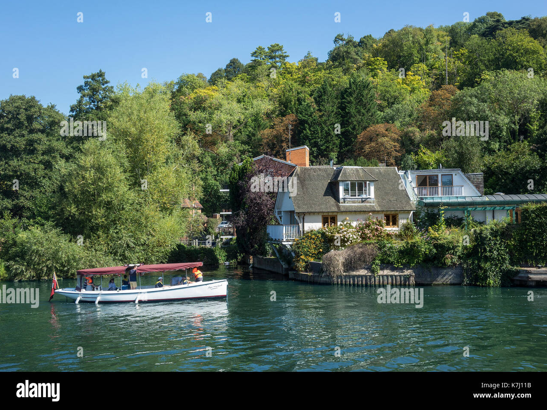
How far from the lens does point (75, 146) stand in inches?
2238

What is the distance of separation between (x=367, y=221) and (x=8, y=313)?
2720 centimetres

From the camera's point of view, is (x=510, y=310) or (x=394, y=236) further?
(x=394, y=236)

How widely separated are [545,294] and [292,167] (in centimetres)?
2986

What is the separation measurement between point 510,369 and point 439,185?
35047mm

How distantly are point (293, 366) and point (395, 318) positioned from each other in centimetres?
940

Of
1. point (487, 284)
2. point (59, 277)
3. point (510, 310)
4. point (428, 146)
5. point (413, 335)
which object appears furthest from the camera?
point (428, 146)

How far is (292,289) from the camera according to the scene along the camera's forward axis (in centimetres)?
3472

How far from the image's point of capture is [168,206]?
161 feet

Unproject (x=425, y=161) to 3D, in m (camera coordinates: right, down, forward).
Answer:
(20.39, -5.83, 62.05)

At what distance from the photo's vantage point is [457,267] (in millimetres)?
34650

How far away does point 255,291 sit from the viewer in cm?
3378

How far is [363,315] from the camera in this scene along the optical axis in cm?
2519

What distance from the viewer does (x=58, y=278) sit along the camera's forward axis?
42009 mm

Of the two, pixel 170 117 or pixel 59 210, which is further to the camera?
pixel 170 117

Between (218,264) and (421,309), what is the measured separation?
30976mm

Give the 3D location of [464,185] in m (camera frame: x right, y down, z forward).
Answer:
(19.78, -2.07, 48.02)

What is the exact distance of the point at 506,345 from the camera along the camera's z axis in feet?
61.6

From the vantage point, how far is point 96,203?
4460 centimetres

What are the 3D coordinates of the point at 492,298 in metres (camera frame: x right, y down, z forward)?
(13.63, 5.83, 28.81)

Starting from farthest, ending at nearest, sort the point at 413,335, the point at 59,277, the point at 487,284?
the point at 59,277 → the point at 487,284 → the point at 413,335

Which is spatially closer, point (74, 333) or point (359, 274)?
point (74, 333)

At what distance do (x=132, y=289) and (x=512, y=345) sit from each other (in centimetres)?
2331
